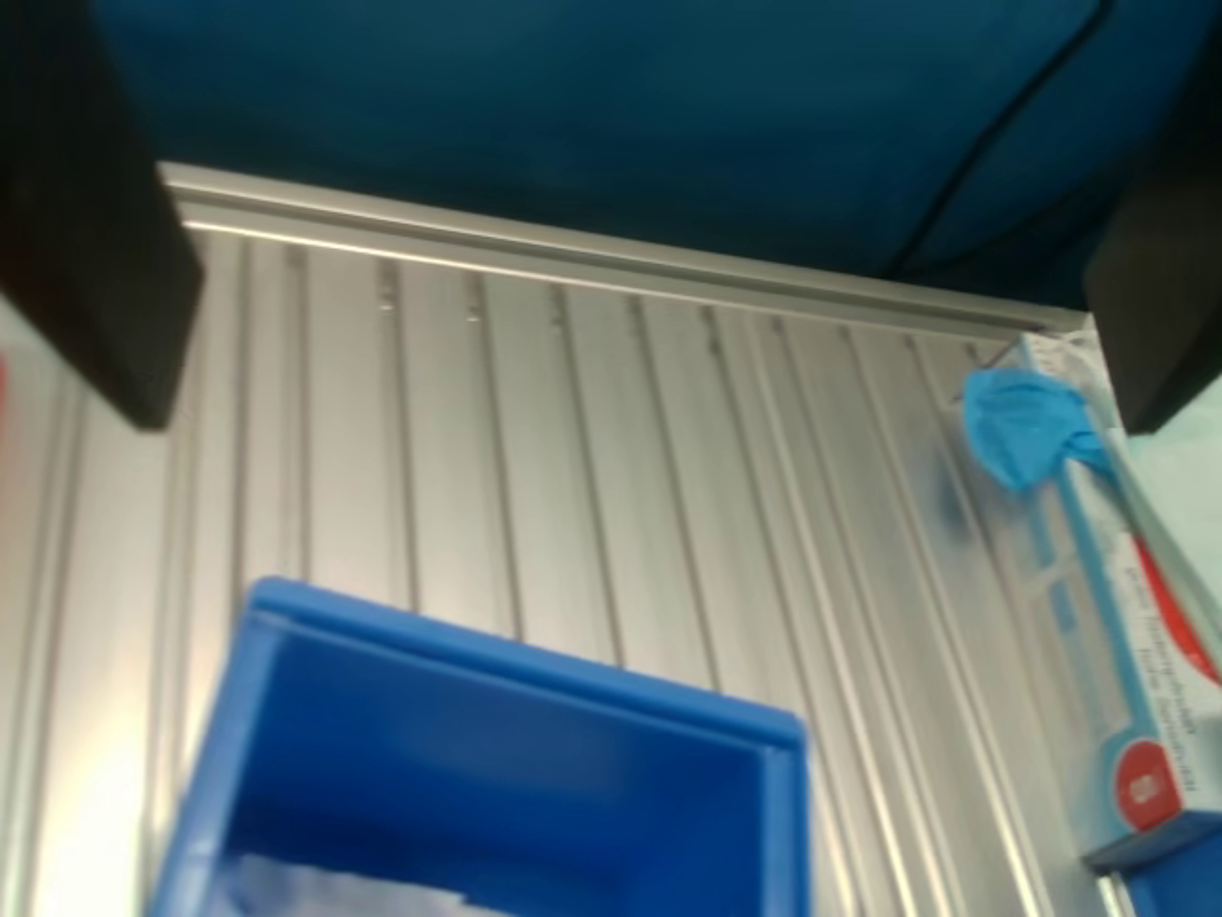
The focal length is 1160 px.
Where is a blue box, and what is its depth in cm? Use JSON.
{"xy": [396, 746], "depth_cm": 33.2}
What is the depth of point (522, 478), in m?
0.485
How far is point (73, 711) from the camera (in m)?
0.372
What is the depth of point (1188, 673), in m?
0.470
